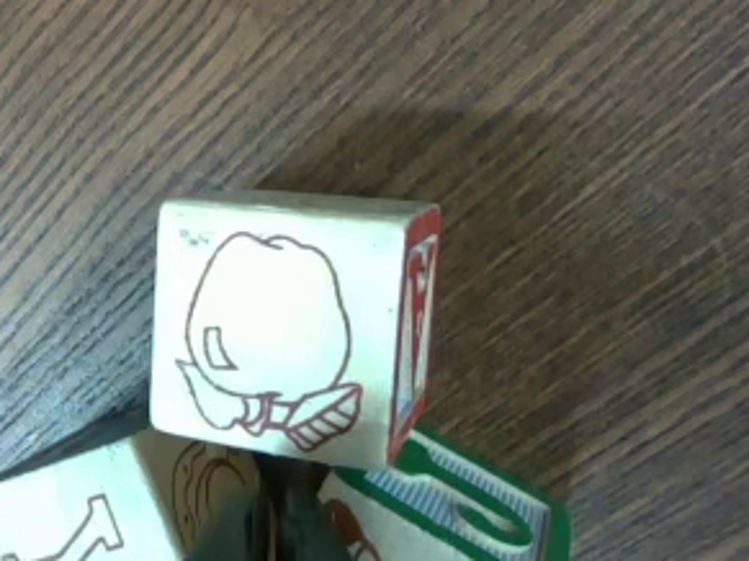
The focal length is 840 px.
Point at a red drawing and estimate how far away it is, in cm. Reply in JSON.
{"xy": [266, 328], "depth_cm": 9.7}
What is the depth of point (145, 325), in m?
0.137
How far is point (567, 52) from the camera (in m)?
0.112
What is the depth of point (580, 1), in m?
0.111
